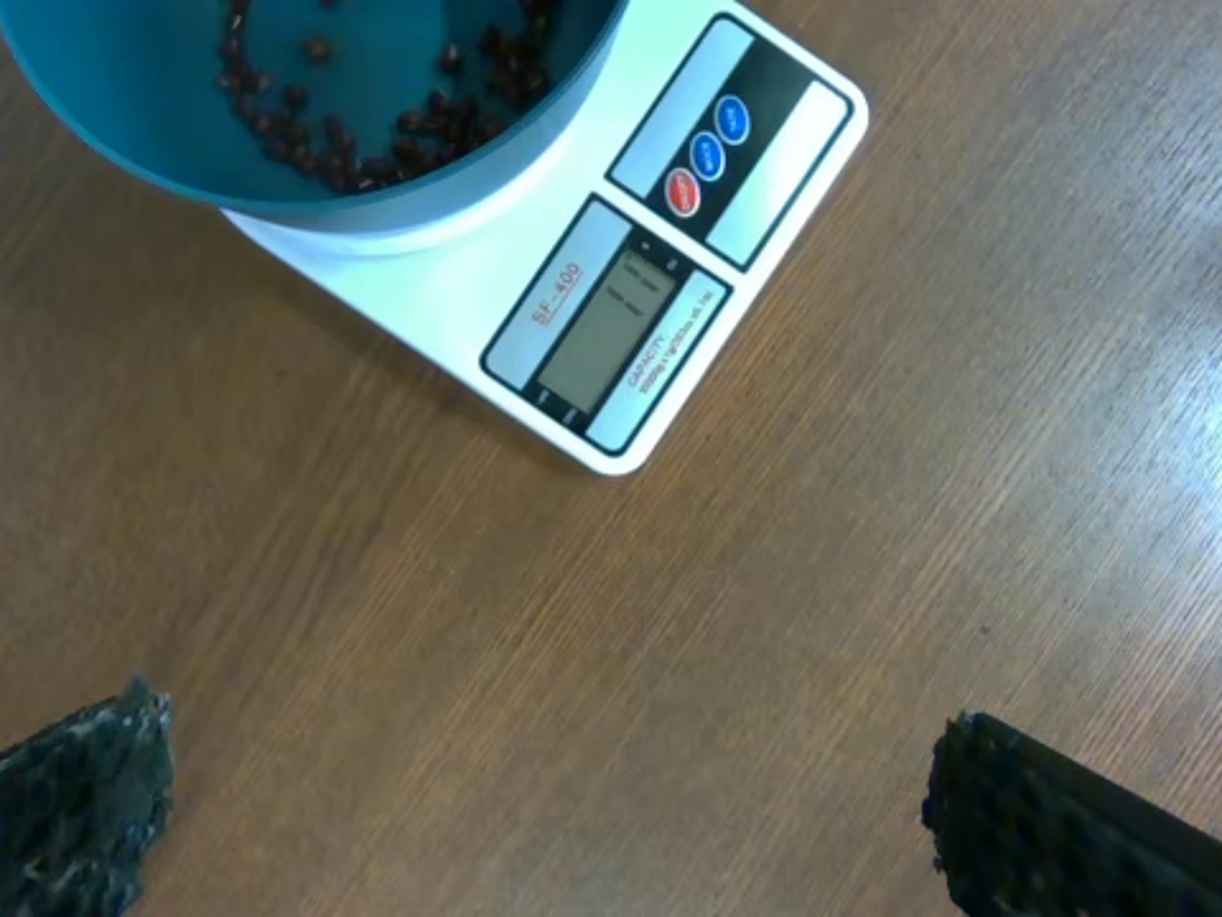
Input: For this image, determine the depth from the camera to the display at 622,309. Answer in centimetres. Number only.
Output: 26.9
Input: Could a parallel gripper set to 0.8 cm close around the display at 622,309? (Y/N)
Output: N
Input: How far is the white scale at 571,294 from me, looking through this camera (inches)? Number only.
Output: 10.6
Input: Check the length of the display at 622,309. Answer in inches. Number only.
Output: 2.0
